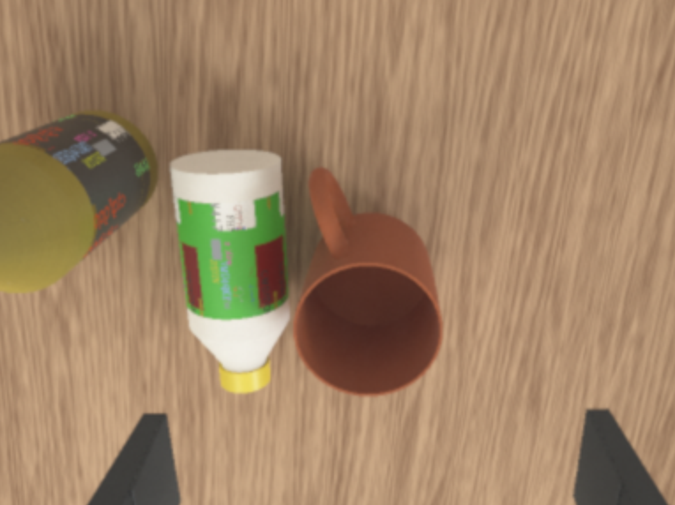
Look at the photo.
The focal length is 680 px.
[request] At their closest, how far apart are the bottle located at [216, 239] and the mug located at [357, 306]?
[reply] 0.011 metres
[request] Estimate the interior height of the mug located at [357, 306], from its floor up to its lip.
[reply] 0.077 metres
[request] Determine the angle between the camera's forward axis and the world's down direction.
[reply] 21°
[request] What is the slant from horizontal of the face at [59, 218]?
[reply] 58°
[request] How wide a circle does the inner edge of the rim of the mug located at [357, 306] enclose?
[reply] 0.073 metres
